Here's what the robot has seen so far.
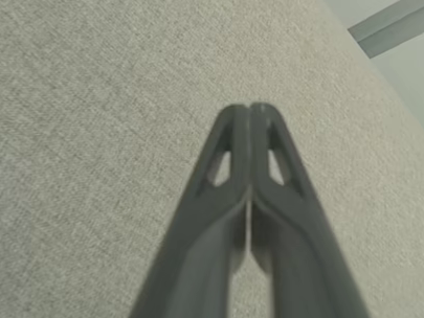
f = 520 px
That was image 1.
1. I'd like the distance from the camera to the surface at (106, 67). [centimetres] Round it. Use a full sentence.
The depth of the surface at (106, 67) is 21 centimetres.
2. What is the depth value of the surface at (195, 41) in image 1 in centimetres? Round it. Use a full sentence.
The photo places the surface at (195, 41) in image 1 at a depth of 26 centimetres.
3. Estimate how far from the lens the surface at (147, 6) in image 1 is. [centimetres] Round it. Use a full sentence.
The distance between the lens and the surface at (147, 6) in image 1 is 24 centimetres.
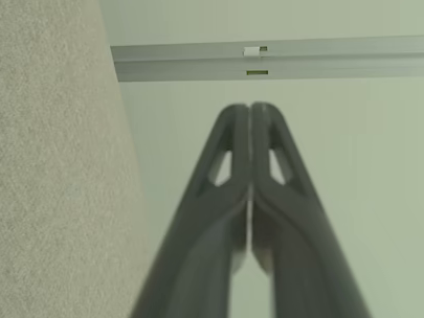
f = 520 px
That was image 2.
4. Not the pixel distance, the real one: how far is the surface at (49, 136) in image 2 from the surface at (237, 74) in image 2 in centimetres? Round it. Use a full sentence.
Measured in 3D, the distance from the surface at (49, 136) in image 2 to the surface at (237, 74) in image 2 is 52 centimetres.
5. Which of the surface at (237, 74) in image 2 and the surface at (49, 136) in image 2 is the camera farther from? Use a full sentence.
Checking the surface at (237, 74) in image 2 against the surface at (49, 136) in image 2, the farther from the camera turns out to be the surface at (237, 74) in image 2.
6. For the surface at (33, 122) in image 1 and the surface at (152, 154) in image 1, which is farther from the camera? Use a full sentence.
Out of the surface at (33, 122) in image 1 and the surface at (152, 154) in image 1, the one further from the camera is the surface at (152, 154) in image 1.
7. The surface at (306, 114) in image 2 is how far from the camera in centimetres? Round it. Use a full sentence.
The surface at (306, 114) in image 2 appears at a camera distance of 83 centimetres.
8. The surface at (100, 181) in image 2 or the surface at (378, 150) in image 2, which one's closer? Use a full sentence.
Comparing the surface at (378, 150) in image 2 and the surface at (100, 181) in image 2, the smaller distance from the camera belongs to the surface at (100, 181) in image 2.
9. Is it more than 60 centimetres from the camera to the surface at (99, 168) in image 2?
no
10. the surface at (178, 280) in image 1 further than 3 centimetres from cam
yes
